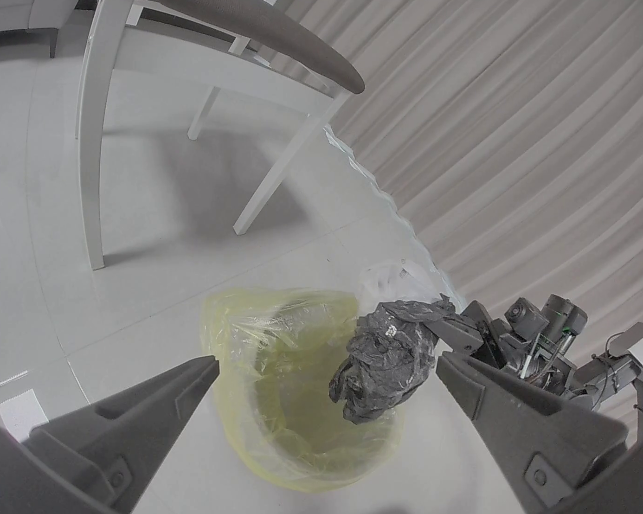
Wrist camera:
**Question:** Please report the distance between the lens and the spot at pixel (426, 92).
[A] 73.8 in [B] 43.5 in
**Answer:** [B]

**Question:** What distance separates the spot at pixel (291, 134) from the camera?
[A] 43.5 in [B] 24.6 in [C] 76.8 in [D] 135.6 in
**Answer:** [A]

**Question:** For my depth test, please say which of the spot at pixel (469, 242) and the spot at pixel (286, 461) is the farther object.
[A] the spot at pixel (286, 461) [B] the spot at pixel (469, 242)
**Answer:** [B]

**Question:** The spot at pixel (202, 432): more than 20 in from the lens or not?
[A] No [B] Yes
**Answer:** [A]

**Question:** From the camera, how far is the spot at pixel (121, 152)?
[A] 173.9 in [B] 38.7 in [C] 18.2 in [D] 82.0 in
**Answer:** [C]

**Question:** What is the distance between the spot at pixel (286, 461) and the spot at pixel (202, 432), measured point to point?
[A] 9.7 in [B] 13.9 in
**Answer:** [A]

